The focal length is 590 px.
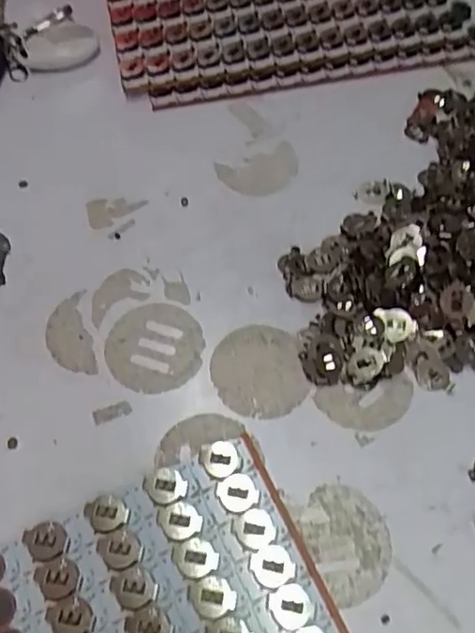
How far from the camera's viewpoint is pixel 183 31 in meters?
0.432

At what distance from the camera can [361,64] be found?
42.5 cm

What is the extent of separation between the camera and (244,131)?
39.6 cm

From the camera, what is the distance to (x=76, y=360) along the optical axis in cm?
31.7

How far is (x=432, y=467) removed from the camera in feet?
0.956

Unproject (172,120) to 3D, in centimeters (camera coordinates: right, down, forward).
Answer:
(-4.4, -13.4, 40.6)

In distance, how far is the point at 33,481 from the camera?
0.284 meters

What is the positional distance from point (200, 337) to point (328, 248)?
0.309ft

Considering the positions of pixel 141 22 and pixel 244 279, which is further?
pixel 141 22

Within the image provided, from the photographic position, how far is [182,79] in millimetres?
414

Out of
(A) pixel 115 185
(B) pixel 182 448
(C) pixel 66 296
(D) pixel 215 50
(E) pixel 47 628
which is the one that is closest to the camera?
(E) pixel 47 628

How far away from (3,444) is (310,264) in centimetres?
19.5

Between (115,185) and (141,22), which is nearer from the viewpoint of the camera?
(115,185)

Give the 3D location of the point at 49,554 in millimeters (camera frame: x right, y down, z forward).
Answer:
(-87, 110, 264)

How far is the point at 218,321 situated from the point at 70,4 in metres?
0.290

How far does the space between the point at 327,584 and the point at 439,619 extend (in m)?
0.051

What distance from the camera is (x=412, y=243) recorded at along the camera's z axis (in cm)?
33.5

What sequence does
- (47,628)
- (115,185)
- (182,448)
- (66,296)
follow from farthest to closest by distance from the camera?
(115,185), (66,296), (182,448), (47,628)

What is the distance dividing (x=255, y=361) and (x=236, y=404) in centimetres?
2.6

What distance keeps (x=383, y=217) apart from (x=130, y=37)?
0.747ft

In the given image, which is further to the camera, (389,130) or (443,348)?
(389,130)

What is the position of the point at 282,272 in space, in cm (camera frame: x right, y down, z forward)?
(2.6, -2.5, 34.6)

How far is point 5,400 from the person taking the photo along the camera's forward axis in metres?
0.305
